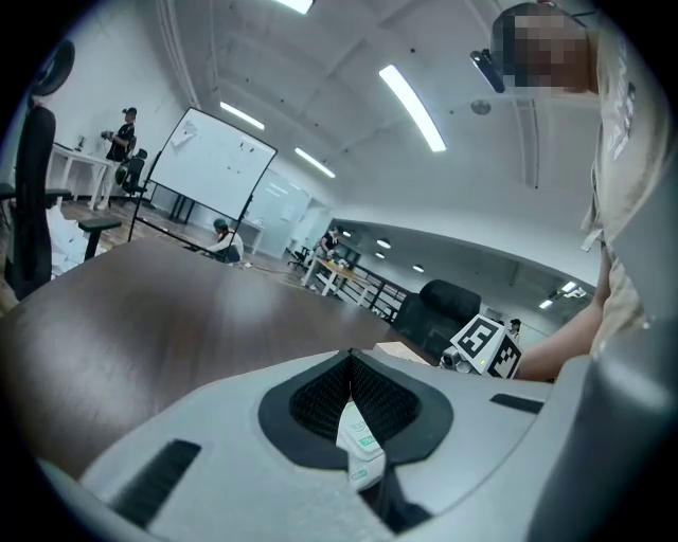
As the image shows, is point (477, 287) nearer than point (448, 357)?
No

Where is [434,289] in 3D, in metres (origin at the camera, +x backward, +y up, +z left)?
(-0.844, -0.107, -0.517)

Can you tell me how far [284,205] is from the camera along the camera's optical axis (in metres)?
4.52

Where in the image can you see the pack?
(360, 450)

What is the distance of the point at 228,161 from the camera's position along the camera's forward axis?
1246 mm

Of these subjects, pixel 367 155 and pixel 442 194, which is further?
pixel 367 155

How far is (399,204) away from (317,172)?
2.98 m

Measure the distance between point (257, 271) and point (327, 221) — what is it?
3397 millimetres

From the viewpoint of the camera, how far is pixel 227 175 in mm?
1292

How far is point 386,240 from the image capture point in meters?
5.39

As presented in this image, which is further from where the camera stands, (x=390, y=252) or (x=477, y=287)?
(x=390, y=252)

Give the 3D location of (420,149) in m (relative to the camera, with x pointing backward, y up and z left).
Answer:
(-2.602, 2.451, -1.524)

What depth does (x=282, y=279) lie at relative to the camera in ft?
10.35

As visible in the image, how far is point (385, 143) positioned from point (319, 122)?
175.5 cm

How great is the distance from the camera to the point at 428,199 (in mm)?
2850

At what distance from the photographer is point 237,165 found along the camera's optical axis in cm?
130.8

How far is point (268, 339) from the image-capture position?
30.8 centimetres

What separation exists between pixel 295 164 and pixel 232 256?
3584 millimetres
